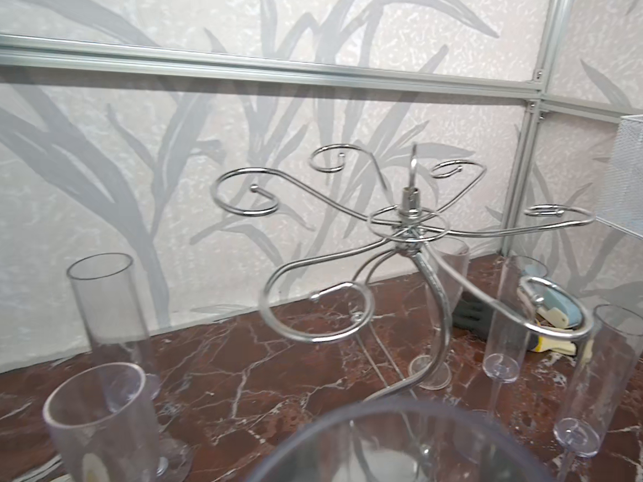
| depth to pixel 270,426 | 50.1 cm |
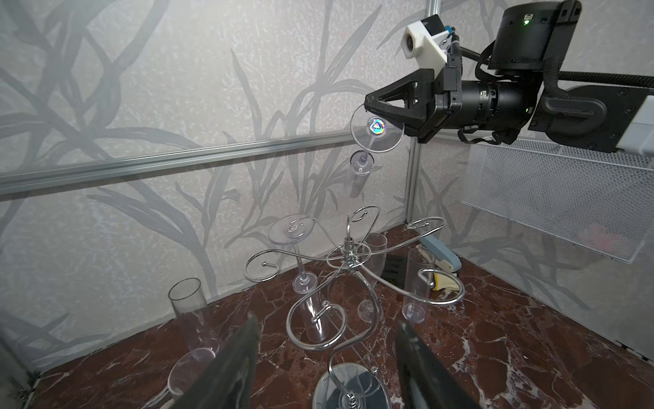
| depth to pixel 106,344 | 55.7 cm |
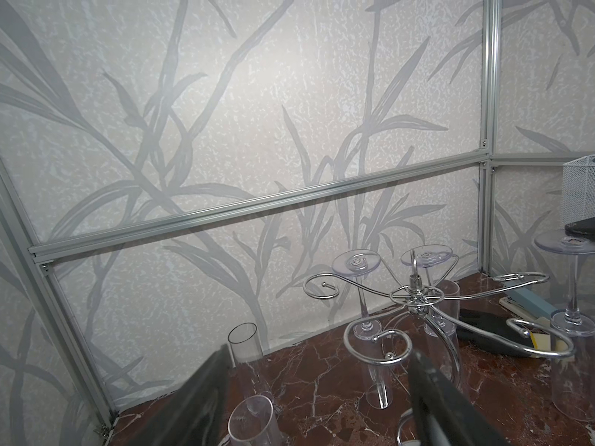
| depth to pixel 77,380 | 60.0 cm |
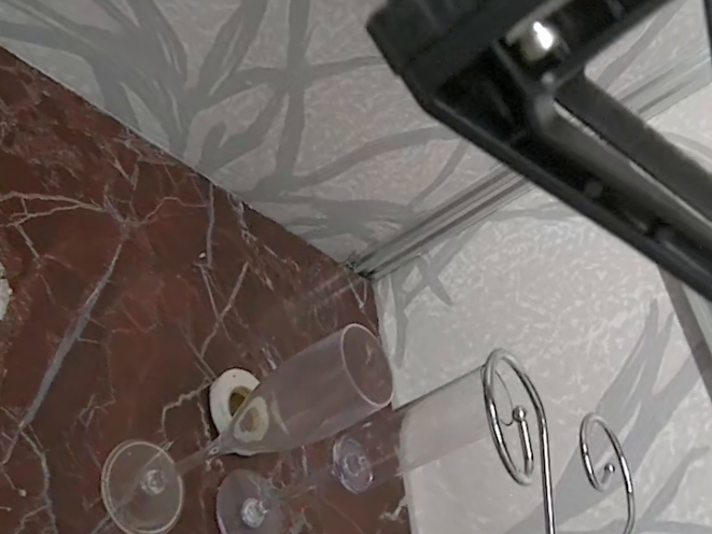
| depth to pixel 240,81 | 79.2 cm |
